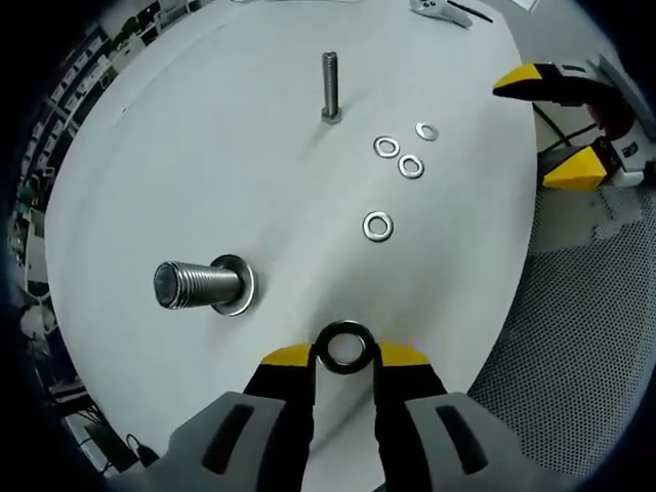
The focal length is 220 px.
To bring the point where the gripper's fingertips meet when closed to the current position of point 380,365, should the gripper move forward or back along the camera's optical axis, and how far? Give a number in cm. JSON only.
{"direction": "back", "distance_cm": 4.5}

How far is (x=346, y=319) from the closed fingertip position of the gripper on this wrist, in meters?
0.01

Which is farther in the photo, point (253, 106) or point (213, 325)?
point (253, 106)

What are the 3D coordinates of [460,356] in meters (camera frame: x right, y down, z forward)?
(0.084, 0.075, 0.122)

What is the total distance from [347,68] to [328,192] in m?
0.14

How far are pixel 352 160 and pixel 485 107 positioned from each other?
0.17m

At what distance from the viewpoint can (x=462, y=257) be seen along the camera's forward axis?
5.21 inches

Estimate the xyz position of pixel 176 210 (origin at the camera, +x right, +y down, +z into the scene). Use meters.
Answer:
(-0.132, -0.031, 0.136)

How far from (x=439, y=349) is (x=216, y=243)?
0.17 metres

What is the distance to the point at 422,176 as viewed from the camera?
0.461 ft

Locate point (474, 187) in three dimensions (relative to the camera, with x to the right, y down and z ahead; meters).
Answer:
(0.103, -0.048, 0.140)

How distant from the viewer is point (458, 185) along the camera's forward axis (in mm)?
140

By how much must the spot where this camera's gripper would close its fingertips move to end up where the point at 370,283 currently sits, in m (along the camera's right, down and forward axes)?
(0.020, -0.030, 0.005)

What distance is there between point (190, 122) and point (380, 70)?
198mm

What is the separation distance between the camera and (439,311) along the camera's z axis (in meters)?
0.13

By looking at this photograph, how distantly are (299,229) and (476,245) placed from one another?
0.12 metres

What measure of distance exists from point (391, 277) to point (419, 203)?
5.3 centimetres

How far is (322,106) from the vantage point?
0.15 meters

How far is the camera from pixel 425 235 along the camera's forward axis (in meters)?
0.13

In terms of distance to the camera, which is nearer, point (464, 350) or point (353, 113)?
point (464, 350)

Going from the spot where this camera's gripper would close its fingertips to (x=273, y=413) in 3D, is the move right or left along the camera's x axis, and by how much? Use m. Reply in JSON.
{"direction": "left", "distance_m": 0.019}

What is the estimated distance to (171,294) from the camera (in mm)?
62

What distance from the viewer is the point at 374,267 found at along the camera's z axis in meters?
0.13

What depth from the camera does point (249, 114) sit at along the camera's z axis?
0.15 meters
